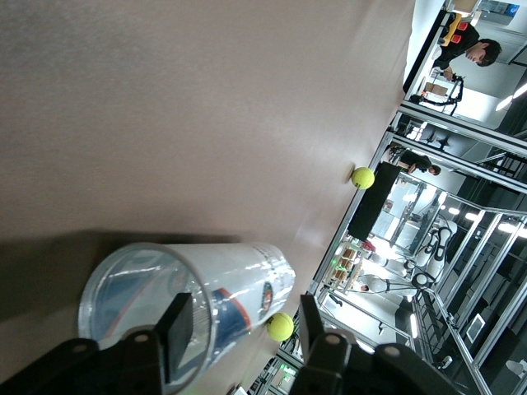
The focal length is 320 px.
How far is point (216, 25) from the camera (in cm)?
16.1
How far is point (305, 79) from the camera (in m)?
0.297
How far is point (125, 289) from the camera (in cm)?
17.7
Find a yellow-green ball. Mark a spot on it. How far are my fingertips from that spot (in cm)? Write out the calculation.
Where the fingertips would meet: pixel (246, 321), depth: about 16.4 cm
Yellow-green ball: pixel (281, 327), depth: about 78.4 cm
Ahead = object depth - fingertip depth = 78.4 - 16.4 = 62.0 cm
Right of the fingertips: about 4.8 cm
Down from the fingertips: about 24.8 cm
Distance = sqrt(ahead^2 + right^2 + down^2) = sqrt(62.0^2 + 4.8^2 + 24.8^2) = 66.9 cm
